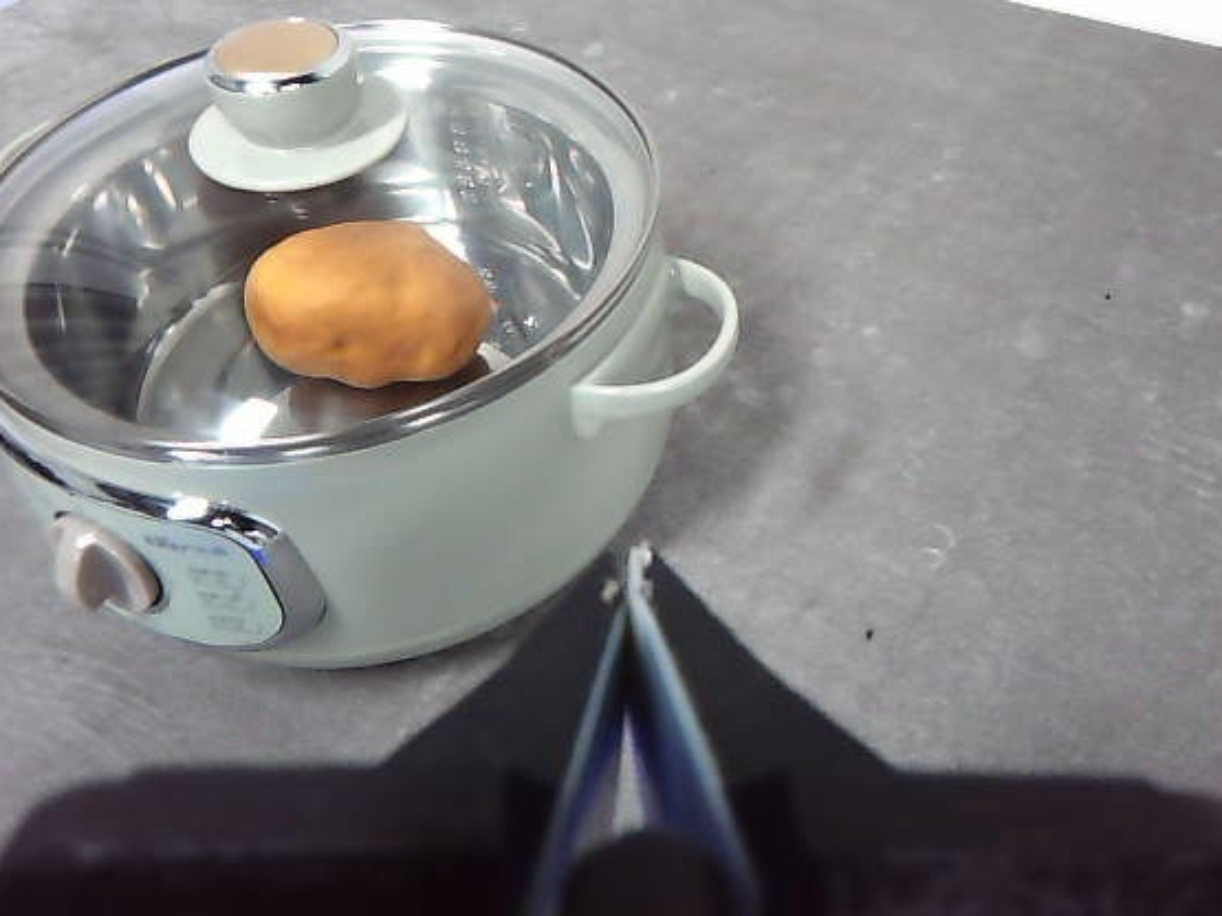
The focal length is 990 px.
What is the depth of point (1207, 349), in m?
0.472
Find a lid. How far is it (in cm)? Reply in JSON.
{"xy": [100, 260], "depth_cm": 39.1}
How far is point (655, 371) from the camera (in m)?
0.342
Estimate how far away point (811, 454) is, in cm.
43.9
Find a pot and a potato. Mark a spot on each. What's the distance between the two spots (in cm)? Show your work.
Pot: at (232, 503), depth ≈ 28.3 cm
Potato: at (364, 304), depth ≈ 36.8 cm
Difference in the image plane ≈ 6.5 cm
Depth difference = 36.8 − 28.3 = 8.5 cm
Distance = √(difference in the image plane² + depth difference²) = √(6.5² + 8.5²) = 10.7 cm
